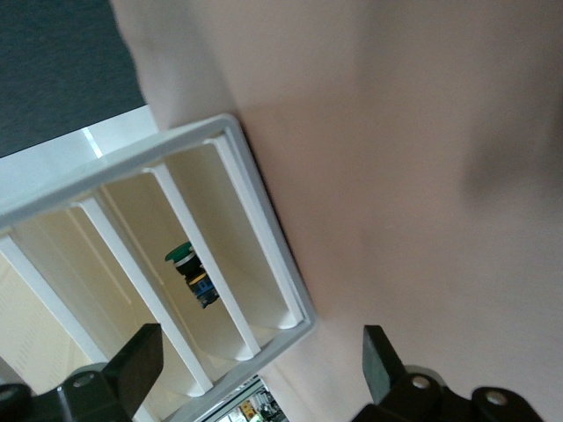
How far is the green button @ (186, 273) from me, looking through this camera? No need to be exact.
42 centimeters
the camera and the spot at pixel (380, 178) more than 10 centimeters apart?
Yes
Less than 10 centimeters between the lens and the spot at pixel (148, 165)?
No
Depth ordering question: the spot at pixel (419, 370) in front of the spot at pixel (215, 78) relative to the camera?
Yes
